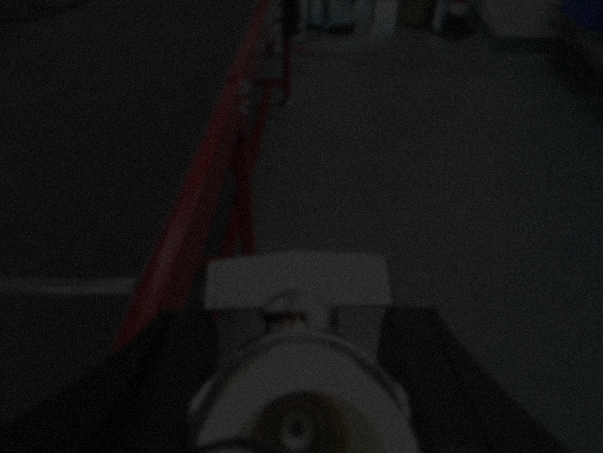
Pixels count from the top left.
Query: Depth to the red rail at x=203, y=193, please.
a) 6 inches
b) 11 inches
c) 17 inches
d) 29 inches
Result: d
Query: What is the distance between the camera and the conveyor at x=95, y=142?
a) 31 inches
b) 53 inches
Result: a
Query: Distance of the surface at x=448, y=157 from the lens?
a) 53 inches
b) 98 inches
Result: b
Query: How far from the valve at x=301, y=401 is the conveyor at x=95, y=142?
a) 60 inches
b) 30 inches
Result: b
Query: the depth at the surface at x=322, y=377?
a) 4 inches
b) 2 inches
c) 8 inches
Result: a
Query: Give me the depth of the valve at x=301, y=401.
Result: 4 inches.
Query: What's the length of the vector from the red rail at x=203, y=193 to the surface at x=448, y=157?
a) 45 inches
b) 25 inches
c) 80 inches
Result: c
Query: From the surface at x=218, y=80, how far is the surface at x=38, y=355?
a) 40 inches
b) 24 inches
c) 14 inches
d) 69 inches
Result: b
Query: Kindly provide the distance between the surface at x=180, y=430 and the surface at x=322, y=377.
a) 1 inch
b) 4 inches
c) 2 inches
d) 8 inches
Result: a
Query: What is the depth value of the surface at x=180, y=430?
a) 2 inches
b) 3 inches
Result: b
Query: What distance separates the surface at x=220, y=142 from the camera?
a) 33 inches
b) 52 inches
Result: a
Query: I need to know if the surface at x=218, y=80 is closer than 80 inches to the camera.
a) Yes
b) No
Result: a
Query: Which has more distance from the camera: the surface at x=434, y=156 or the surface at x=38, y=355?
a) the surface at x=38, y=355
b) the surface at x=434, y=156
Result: b
